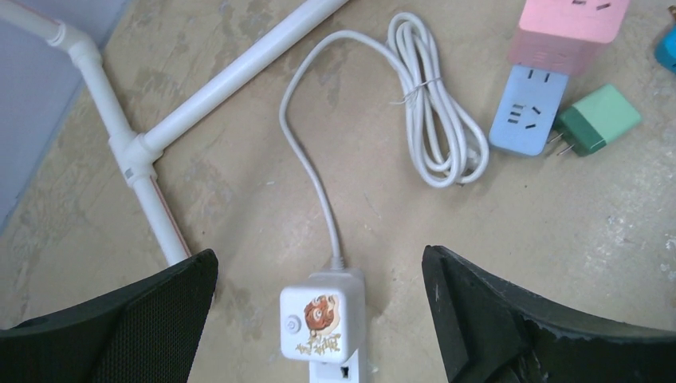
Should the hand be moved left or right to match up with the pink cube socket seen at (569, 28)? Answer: right
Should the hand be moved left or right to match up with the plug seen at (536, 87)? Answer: right
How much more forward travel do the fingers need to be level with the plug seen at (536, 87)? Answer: 0.171 m
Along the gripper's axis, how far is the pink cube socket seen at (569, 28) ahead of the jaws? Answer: 0.149 m
